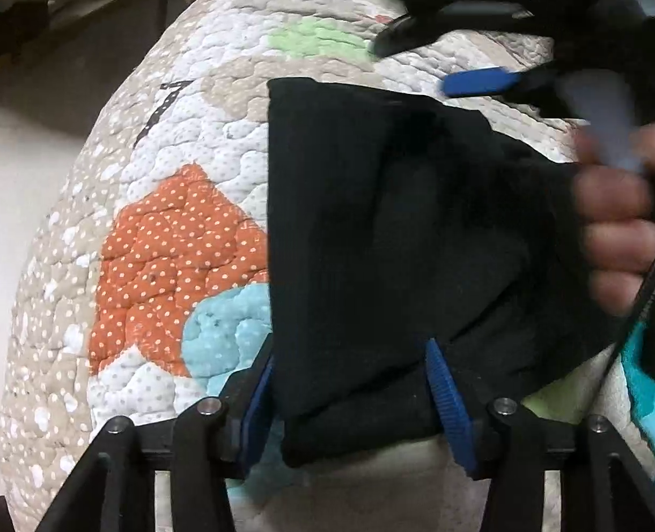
the quilted mat near (182, 194) depth = 5.7 inches
